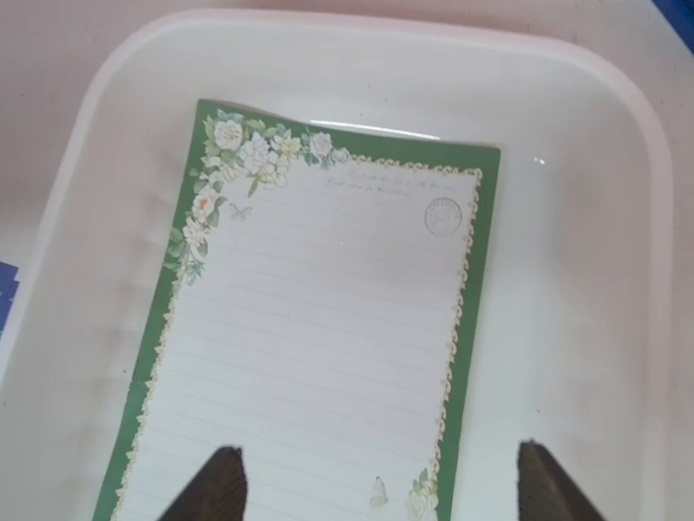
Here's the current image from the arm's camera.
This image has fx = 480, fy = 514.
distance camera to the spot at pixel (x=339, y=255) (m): 0.26
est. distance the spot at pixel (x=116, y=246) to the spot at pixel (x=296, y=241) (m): 0.09
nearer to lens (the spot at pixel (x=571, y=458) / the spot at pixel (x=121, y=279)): spot at pixel (x=571, y=458)
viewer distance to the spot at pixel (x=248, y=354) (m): 0.27
